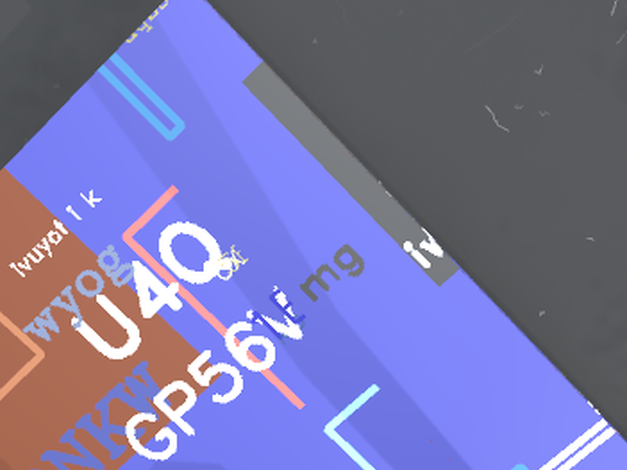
[request] what is distance of the book seen at x=213, y=392 to the camera
Answer in inches.
[reply] 6.6 in
[request] What's the camera depth reading for the spot at pixel x=181, y=86? Answer in inches.
[reply] 5.9 in
[request] the depth at the spot at pixel x=338, y=208? Answer in inches.
[reply] 6.2 in
